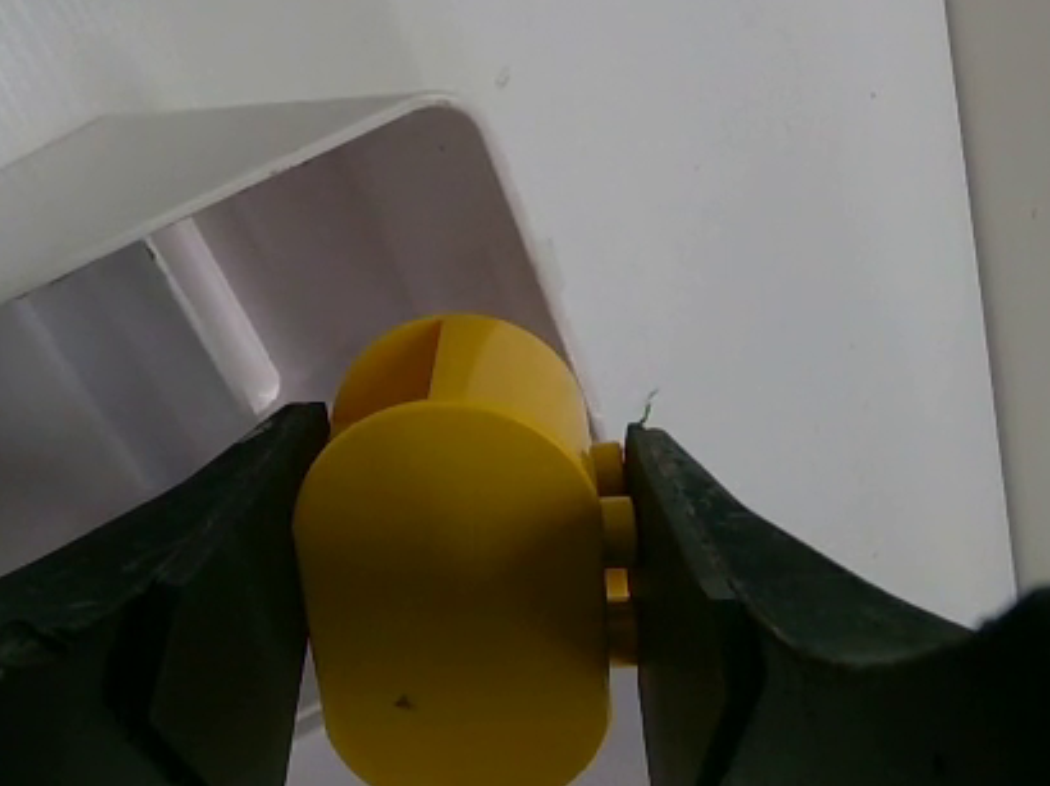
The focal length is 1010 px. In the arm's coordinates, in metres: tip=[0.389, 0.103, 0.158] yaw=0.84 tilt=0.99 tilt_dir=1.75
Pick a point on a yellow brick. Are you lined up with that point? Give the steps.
Yellow brick: at (457, 602)
Going straight down, the gripper lands at: (108, 325)
Gap right in the picture ~ -0.023 m (measured parallel to the ground, though from here the point appears right of the landing spot)
Gap up in the picture ~ -0.011 m
Picture right, in the arm's axes = (cos(yaw), sin(yaw)) = (cos(0.84), sin(0.84)) = (0.667, 0.745)
Picture up, in the arm's axes = (-sin(yaw), cos(yaw)) = (-0.745, 0.667)
Move = gap right * picture right + gap up * picture up = -0.023 * (0.667, 0.745) + (-0.011) * (-0.745, 0.667) = (-0.007, -0.024) m
Goal = tip + move = (0.389, 0.103) + (-0.007, -0.024) = (0.382, 0.079) m
Length of the move = sqrt((-0.007)**2 + (-0.024)**2) = 0.025 m
Lined up (within 0.02 m)? 0.025 >= 0.02, so no
